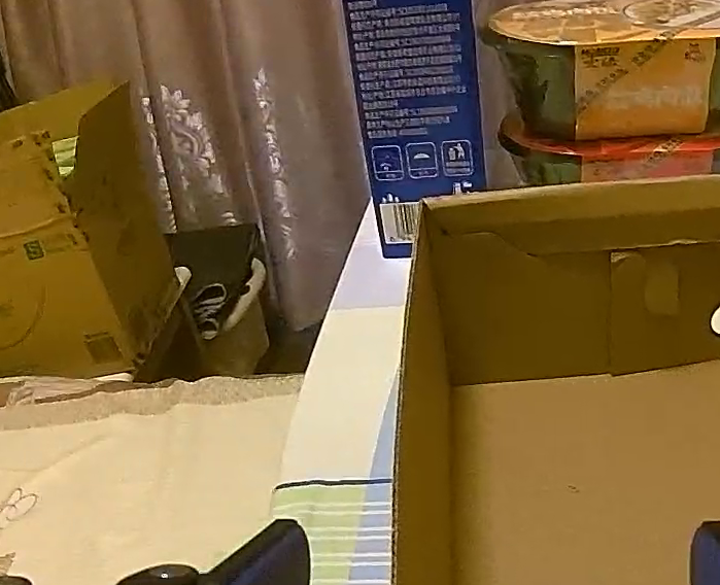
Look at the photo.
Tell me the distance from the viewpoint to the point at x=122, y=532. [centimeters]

Somewhere near 79.9 cm.

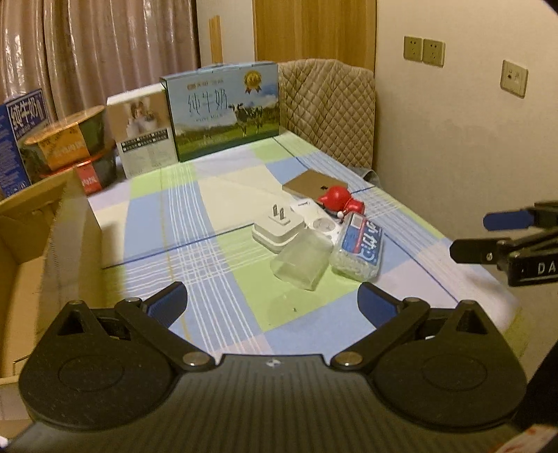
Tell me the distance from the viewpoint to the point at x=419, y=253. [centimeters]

Somewhere near 32.5 cm.

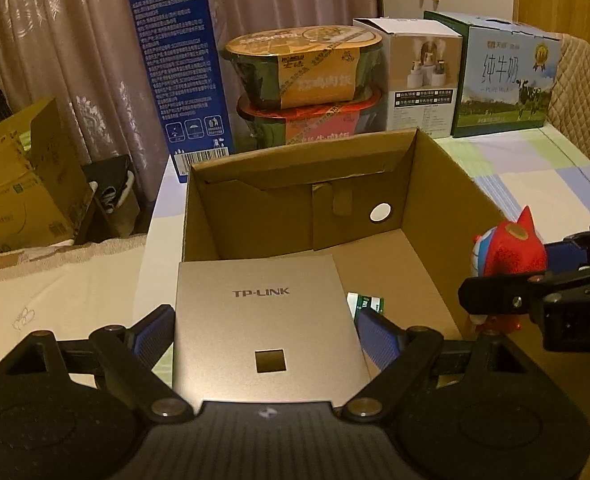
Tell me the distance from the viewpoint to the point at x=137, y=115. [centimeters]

Somewhere near 129.9 cm.

